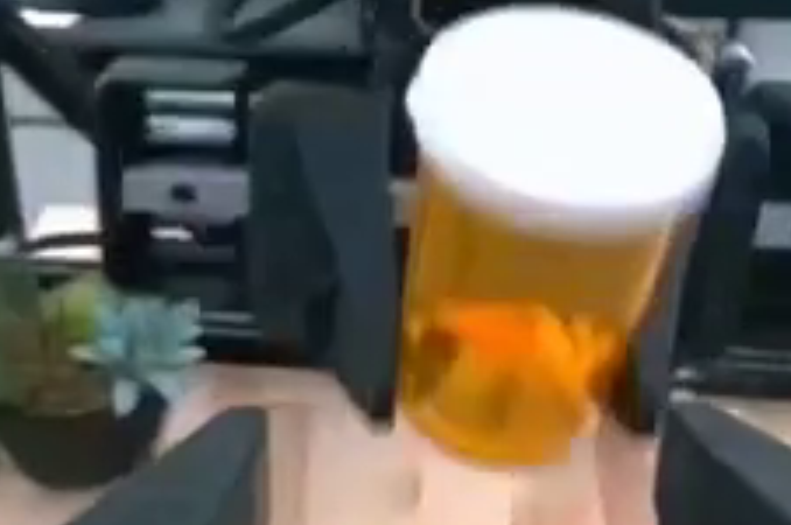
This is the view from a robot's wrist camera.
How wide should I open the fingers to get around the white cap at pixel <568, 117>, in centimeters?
4.6 centimeters
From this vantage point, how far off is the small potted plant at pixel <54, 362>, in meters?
0.505 meters
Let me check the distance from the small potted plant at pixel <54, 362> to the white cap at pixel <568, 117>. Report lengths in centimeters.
38.4 centimeters
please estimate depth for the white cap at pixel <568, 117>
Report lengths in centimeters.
16.5 centimeters
